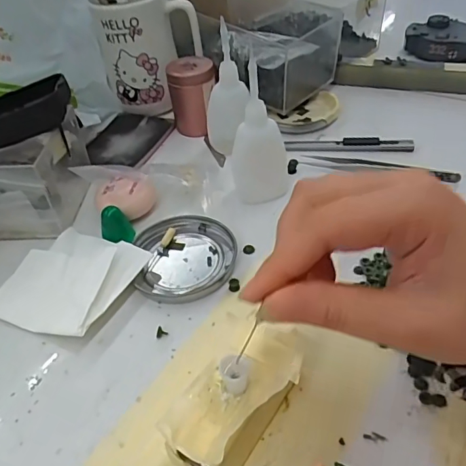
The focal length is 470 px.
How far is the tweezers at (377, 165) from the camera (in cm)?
39.9
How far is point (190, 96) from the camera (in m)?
0.44
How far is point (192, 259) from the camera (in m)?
0.34
